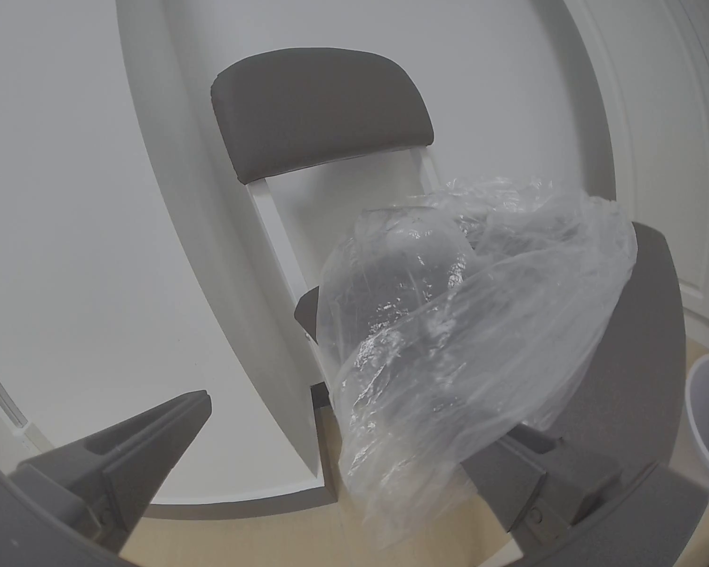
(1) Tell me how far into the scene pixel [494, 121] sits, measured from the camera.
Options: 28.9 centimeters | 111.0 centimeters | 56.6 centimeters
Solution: 56.6 centimeters
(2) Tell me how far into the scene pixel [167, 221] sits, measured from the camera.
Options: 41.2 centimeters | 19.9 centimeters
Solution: 19.9 centimeters
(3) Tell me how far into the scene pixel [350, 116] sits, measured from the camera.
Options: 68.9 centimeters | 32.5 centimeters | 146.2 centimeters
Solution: 32.5 centimeters
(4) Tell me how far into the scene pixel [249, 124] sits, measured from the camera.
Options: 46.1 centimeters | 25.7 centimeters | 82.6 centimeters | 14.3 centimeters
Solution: 25.7 centimeters
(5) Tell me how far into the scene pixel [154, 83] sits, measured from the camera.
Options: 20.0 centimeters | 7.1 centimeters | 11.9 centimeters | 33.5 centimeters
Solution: 20.0 centimeters
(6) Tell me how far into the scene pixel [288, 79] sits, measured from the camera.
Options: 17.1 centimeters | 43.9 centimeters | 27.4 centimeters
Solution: 27.4 centimeters
